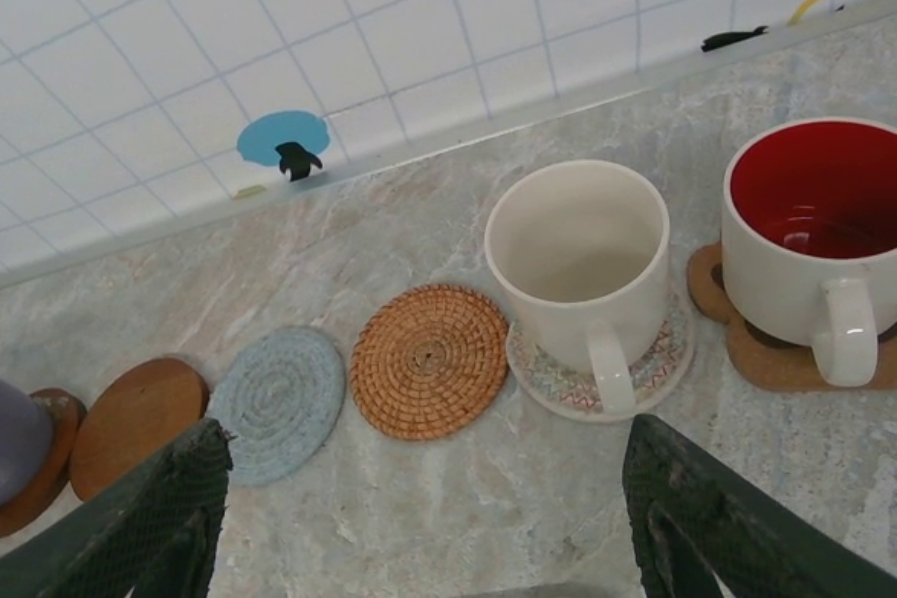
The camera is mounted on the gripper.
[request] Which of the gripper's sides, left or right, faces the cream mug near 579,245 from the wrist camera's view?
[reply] right
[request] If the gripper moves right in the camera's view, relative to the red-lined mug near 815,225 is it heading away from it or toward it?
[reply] toward it
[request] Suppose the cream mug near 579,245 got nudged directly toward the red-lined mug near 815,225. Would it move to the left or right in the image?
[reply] right
